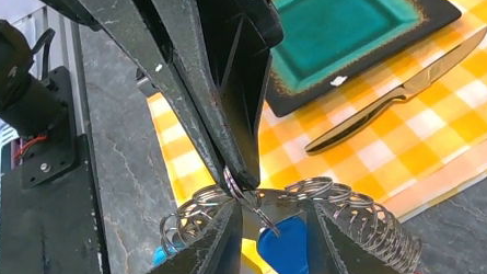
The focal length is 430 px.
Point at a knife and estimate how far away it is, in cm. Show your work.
Location: (403, 91)
Edge pixels: (309, 154), (483, 39)
Size in pixels = sqrt((483 - 309)^2 + (154 - 39)^2) = 209 px
True size: about 20.1 cm
Distance from the camera = focal length * true size / size in pixels = 430 * 20.1 / 209 = 41.4 cm
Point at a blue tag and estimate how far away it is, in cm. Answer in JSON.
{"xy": [285, 247], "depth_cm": 17.7}
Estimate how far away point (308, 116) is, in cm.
42.1
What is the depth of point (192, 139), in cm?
15.5
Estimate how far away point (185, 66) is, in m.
0.152
